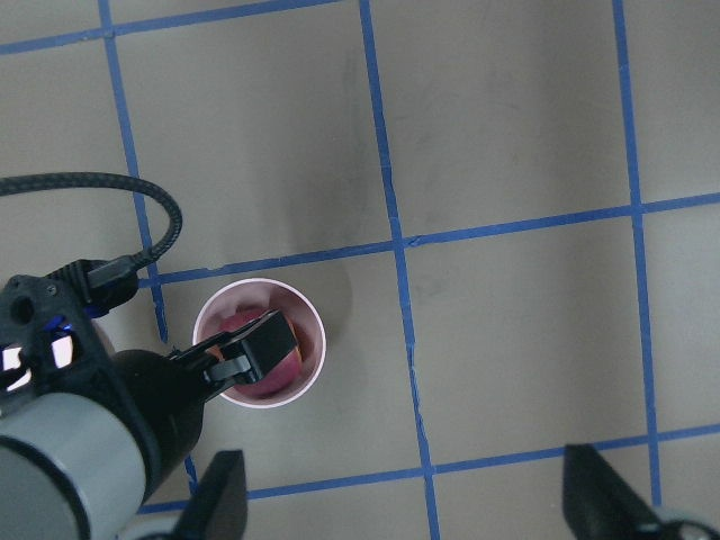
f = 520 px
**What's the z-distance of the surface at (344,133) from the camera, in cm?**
49.6

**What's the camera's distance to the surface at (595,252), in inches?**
20.1

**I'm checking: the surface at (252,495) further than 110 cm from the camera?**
no

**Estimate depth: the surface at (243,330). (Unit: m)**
0.350

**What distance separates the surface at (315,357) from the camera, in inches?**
19.5

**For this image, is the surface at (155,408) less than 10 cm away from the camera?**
no

